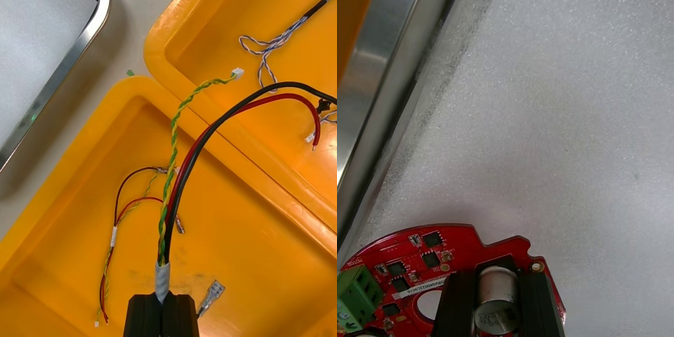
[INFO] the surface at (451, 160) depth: 4.7 in.
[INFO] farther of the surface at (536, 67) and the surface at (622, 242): The surface at (622, 242).
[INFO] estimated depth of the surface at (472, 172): 4.8 in.
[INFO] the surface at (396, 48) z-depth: 2.9 in.
